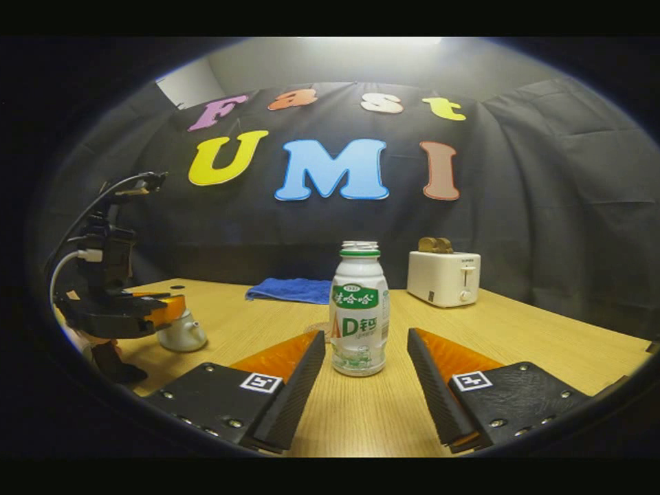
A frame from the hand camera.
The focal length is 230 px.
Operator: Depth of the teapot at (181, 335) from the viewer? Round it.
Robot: 9 inches
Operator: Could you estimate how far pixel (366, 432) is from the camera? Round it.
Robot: 4 inches
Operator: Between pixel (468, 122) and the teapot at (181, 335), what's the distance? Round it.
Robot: 44 inches
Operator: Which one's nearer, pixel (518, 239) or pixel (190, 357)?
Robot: pixel (190, 357)
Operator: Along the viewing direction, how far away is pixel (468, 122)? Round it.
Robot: 26 inches
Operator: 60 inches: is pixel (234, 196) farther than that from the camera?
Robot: no
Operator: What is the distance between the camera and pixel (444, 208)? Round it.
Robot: 26 inches
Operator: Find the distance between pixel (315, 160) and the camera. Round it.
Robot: 27 inches
